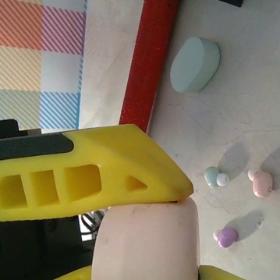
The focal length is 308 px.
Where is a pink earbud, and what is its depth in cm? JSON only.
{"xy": [261, 184], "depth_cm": 25.1}
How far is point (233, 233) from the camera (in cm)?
29.2
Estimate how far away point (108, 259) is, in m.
0.076
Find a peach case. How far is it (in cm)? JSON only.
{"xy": [144, 269], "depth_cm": 7.4}
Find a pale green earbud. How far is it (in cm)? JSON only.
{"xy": [212, 177], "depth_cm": 30.1}
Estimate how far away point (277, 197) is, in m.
0.252
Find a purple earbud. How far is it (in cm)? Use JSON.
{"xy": [225, 235], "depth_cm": 29.3}
